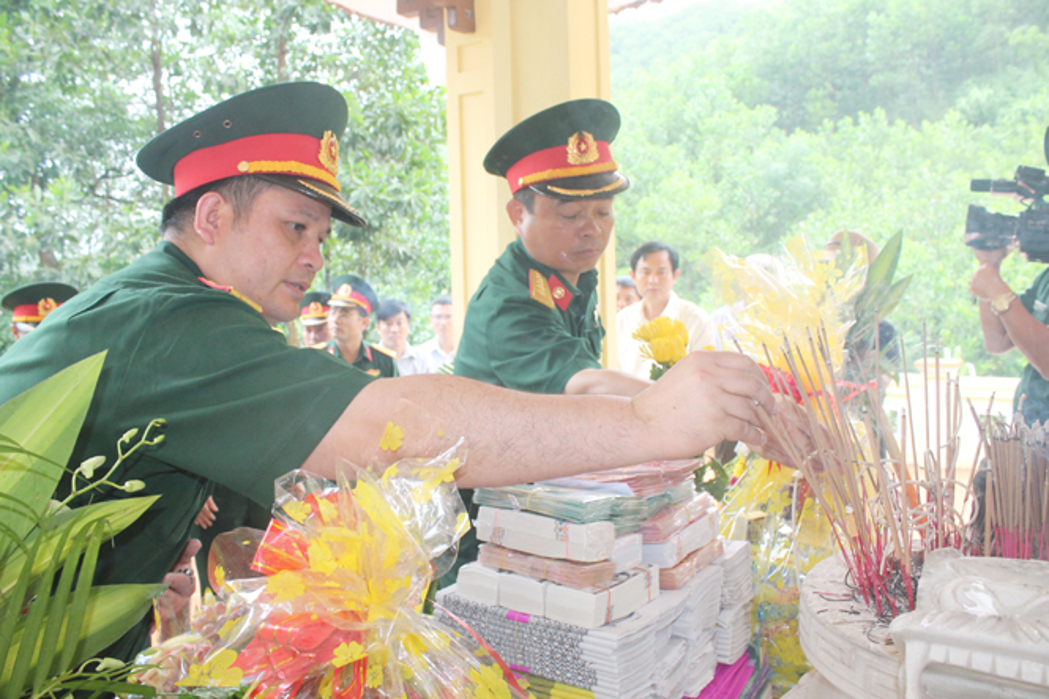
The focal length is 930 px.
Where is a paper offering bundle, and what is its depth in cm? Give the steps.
Position in the image: (546, 567)
Edge pixels: (477, 559), (639, 562)
Apparent size = sqrt((639 - 477)^2 + (562 - 559)^2) = 162 px
True size: about 20.0 cm
Depth = focal length * true size / apparent size = 930 * 20.0 / 162 = 114.8 cm
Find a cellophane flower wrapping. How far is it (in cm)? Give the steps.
Position in the image: (789, 302)
Edge pixels: (715, 289), (854, 314)
Apparent size = sqrt((854 - 715)^2 + (314 - 289)^2) = 141 px
True size: about 20.5 cm
Depth = focal length * true size / apparent size = 930 * 20.5 / 141 = 135.2 cm
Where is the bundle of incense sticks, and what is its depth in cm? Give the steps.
Position in the image: (869, 477)
Edge pixels: (810, 335), (914, 603)
Apparent size = sqrt((914 - 810)^2 + (603 - 335)^2) = 287 px
True size: about 31.0 cm
Depth = focal length * true size / apparent size = 930 * 31.0 / 287 = 100.5 cm
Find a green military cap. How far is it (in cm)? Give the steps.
Position in the image: (259, 144)
Edge pixels: (139, 152), (338, 141)
Apparent size = sqrt((338 - 139)^2 + (152 - 141)^2) = 199 px
True size: about 25.8 cm
Depth = focal length * true size / apparent size = 930 * 25.8 / 199 = 120.6 cm
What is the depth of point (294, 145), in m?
1.210
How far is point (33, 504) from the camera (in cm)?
69.3
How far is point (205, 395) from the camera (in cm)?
96.8
